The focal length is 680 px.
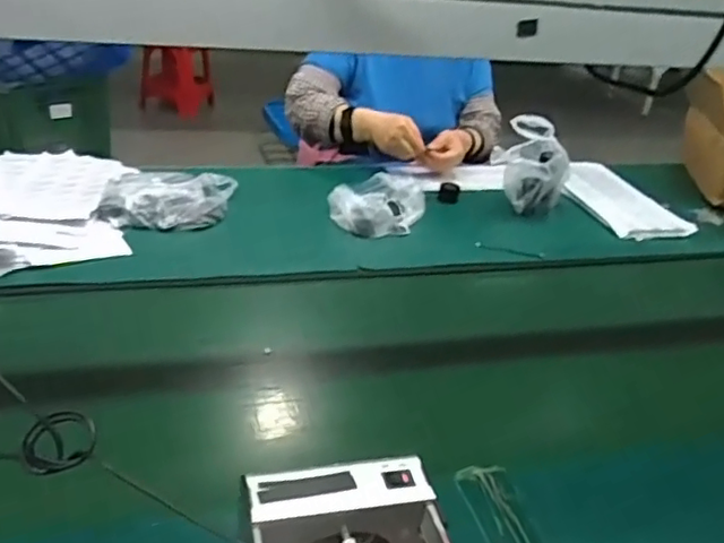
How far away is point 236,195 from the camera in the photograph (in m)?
1.14

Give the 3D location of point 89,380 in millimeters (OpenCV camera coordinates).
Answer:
(-341, 137, 841)

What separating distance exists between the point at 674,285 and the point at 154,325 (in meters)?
1.16

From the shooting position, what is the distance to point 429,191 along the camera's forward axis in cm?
124.5

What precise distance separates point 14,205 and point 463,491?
77.6 centimetres

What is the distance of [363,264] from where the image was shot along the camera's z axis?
1017 millimetres

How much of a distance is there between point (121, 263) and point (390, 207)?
45.4cm

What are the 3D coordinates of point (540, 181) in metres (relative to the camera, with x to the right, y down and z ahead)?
(0.318, -0.161, 1.215)

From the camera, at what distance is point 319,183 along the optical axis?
1.22 meters

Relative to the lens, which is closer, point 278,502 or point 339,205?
point 278,502

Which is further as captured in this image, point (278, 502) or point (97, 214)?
point (97, 214)

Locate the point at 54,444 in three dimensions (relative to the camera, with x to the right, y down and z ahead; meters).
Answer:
(-0.209, 0.117, 0.455)

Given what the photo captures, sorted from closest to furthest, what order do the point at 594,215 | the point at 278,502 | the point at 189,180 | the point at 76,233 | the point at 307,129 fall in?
the point at 278,502 → the point at 76,233 → the point at 189,180 → the point at 594,215 → the point at 307,129

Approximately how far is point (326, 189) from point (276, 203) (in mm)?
101

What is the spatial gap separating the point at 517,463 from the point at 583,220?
452 millimetres

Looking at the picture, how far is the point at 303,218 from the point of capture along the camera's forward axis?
1.12 metres

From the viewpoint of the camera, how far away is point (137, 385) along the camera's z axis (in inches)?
34.77

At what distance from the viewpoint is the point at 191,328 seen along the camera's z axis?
3.075 ft

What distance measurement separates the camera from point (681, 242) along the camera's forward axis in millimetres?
1186

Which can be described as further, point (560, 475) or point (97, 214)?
point (560, 475)

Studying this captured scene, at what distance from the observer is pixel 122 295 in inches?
35.40

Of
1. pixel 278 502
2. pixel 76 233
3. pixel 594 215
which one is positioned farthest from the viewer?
pixel 594 215

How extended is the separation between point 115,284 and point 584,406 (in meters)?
0.73
